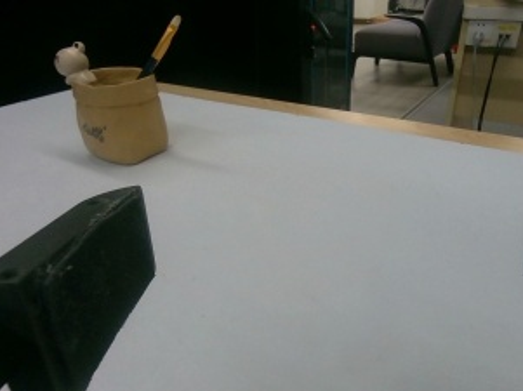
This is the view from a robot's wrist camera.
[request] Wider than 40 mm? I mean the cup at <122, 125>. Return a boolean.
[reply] true
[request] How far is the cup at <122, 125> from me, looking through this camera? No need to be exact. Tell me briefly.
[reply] The depth at the cup at <122, 125> is 345 mm.
